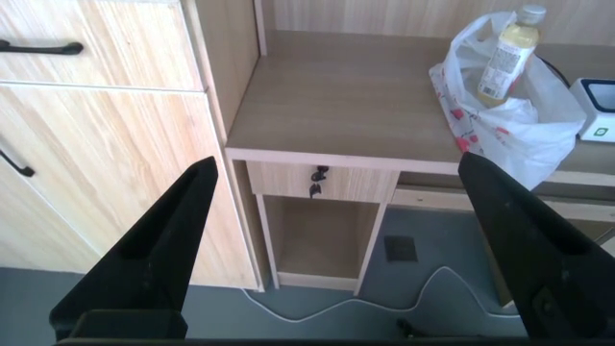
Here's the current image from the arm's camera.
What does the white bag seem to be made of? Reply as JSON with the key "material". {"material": "plastic"}
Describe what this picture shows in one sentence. A gripper's two black fingers frame a view of a light wood-look desk and cabinets, with a few items on the desktop and a grey floor below.
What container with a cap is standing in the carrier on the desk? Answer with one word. Bottle
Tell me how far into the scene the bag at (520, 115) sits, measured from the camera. 45.4 centimeters
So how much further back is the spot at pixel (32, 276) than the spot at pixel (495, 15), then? 48.5 centimeters
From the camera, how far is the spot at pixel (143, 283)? 7.7 centimeters
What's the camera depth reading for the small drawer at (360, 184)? 61.1 centimeters
